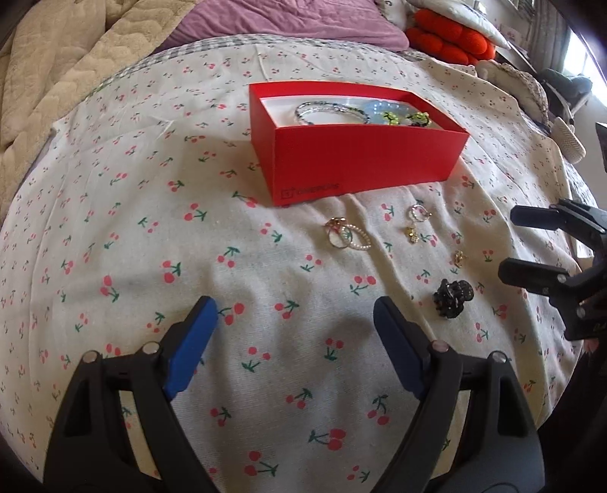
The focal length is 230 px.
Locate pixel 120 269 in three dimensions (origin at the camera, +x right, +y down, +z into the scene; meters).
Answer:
(-0.103, 0.018, 0.111)

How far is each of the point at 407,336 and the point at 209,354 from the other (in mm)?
89

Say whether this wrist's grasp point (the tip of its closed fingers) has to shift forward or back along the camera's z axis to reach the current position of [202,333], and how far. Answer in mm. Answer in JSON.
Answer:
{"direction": "back", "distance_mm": 41}

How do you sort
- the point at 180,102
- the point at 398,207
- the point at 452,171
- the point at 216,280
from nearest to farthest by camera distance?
1. the point at 216,280
2. the point at 398,207
3. the point at 452,171
4. the point at 180,102

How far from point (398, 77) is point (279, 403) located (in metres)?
0.52

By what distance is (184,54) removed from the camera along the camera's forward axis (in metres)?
0.28

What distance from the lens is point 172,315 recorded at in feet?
0.35

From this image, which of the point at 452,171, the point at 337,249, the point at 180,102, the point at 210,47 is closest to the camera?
the point at 337,249

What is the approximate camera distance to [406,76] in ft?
1.15

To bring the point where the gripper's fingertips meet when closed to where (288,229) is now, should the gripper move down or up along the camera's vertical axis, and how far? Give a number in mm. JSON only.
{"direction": "up", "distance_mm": 41}

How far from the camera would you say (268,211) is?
15.0 centimetres

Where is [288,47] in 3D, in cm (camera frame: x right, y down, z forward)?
(-0.8, -33.2, 30.5)

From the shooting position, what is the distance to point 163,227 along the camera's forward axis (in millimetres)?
131

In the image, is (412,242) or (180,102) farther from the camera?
(180,102)

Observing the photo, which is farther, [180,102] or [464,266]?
[180,102]

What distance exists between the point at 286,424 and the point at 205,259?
0.10 m

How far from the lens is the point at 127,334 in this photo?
9.7 cm

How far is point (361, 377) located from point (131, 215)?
17.2 centimetres

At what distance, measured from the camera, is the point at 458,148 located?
0.517 ft

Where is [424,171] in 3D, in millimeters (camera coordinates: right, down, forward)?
(111, -57, 170)

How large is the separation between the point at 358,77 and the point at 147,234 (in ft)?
1.25

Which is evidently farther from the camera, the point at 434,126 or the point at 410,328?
the point at 434,126

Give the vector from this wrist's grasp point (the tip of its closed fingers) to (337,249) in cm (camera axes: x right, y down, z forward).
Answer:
(2.8, -2.8, 1.1)

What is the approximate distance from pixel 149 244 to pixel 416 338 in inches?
5.81

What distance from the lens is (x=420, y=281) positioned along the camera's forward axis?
0.13 metres

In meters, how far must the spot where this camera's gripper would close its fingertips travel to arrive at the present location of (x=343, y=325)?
0.03

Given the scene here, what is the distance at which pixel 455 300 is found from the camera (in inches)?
4.23
